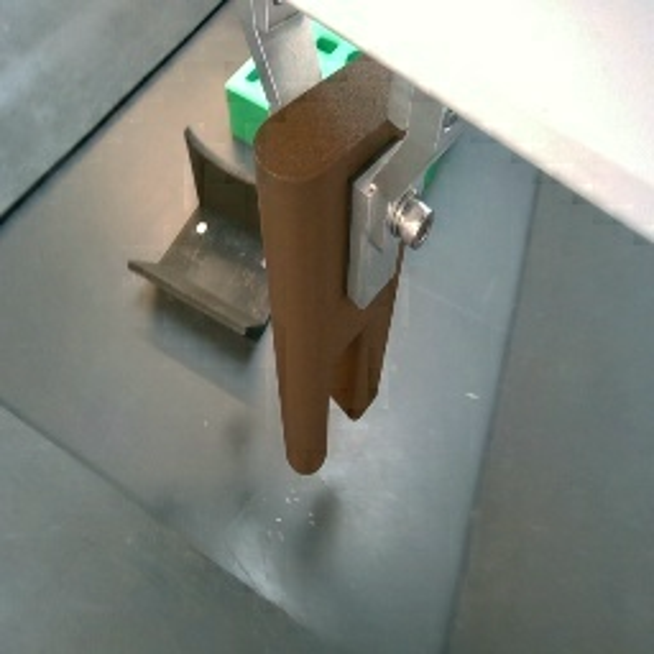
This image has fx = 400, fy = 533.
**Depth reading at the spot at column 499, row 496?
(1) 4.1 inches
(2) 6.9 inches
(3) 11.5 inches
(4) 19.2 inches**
3

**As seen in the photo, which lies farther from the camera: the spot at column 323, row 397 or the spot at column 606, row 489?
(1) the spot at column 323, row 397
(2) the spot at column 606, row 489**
2

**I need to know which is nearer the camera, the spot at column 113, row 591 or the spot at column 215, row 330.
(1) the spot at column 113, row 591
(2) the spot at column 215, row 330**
1

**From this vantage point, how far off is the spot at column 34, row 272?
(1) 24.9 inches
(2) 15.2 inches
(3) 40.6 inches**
2

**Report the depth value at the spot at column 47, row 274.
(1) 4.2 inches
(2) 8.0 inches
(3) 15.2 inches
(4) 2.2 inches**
3

